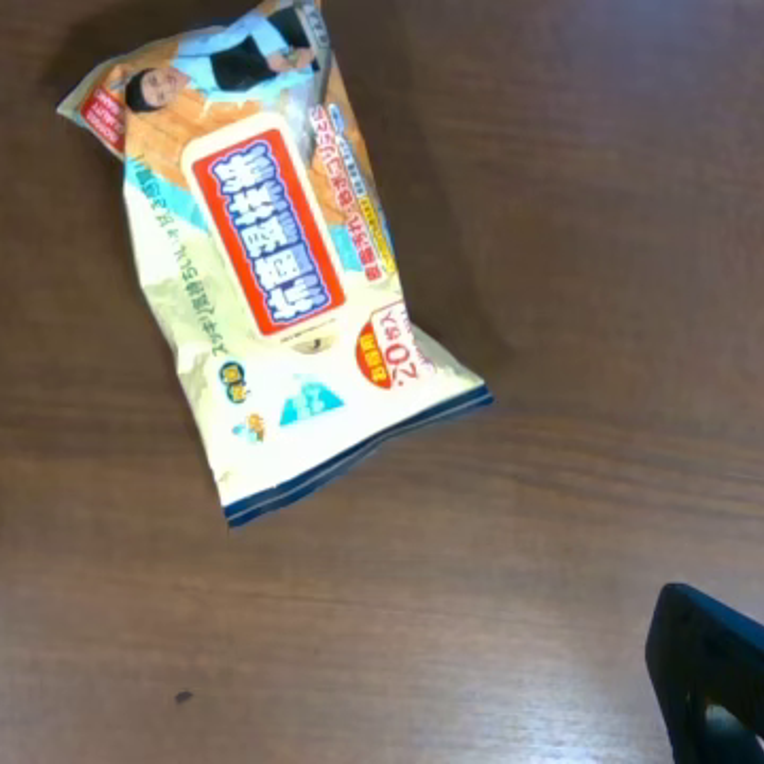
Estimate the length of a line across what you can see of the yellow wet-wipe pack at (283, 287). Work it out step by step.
Real size ≈ 20.2 cm
Endpoints: (174, 39), (358, 456)
Size in the image = √((358 − 174)² + (456 − 39)²) = 456 px
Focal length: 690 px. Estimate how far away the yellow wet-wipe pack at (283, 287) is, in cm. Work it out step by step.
Depth = focal length × real size ÷ size in the image = 690 × 20.2 ÷ 456 = 30.6 cm
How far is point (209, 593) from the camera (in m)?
0.341
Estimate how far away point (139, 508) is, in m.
0.339
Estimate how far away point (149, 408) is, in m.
0.340
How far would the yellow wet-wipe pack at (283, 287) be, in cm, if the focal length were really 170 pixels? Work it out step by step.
Depth = focal length × real size ÷ size in the image = 170 × 20.2 ÷ 456 = 7.5 cm
